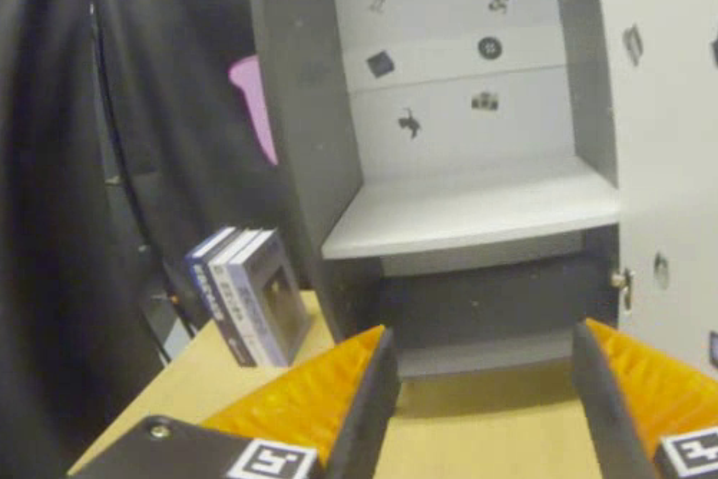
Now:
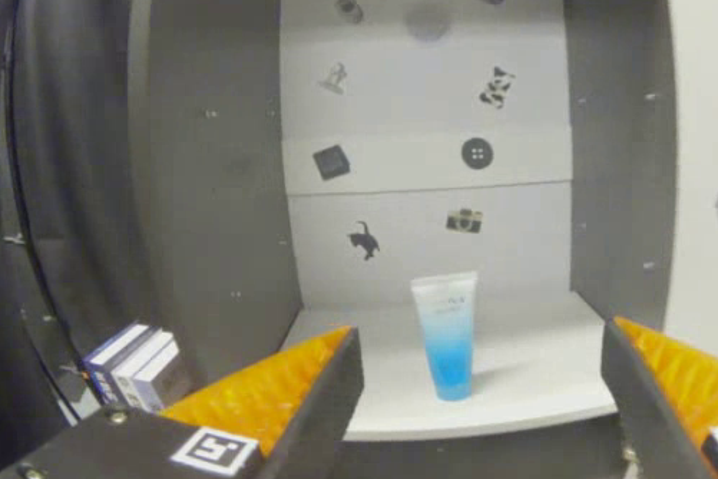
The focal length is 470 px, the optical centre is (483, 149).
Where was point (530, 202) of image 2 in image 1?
[535, 83]
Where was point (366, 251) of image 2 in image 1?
[411, 131]
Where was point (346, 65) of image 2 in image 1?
out of view
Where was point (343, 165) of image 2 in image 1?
[389, 65]
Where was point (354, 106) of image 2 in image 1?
[394, 22]
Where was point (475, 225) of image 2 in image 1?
[493, 104]
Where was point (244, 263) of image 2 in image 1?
[323, 128]
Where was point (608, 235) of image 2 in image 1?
[588, 99]
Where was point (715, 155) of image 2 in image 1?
[618, 13]
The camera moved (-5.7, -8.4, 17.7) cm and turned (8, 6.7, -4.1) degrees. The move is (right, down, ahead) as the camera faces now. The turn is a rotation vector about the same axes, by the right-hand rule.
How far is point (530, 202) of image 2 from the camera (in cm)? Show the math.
Same point in image 1: (535, 83)
Lens distortion: too large to triangulate
Depth by eye ≈ 56.5 cm
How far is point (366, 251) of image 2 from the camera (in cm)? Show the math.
Same point in image 1: (411, 131)
Lens distortion: too large to triangulate
Depth by eye ≈ 53.9 cm
